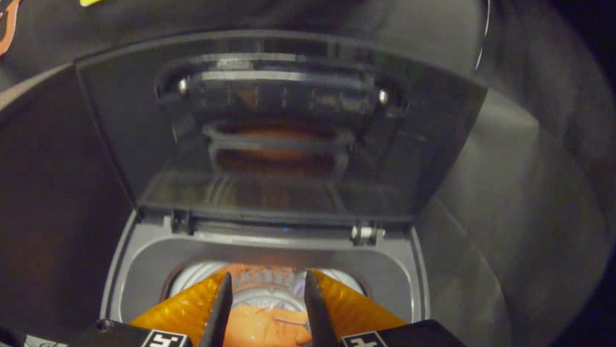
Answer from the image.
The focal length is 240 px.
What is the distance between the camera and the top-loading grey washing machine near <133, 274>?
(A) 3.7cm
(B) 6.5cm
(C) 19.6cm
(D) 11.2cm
(C) 19.6cm
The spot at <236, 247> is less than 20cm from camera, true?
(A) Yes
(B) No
(B) No
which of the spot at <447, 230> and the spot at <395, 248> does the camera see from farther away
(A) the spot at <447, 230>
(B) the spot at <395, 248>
(A) the spot at <447, 230>
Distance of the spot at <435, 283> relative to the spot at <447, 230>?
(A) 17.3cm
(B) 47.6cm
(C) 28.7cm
(A) 17.3cm
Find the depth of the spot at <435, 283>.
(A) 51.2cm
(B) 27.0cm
(A) 51.2cm
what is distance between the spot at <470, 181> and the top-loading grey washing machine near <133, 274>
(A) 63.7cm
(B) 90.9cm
(A) 63.7cm
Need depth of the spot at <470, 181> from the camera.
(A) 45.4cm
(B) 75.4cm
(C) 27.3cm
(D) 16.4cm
(A) 45.4cm
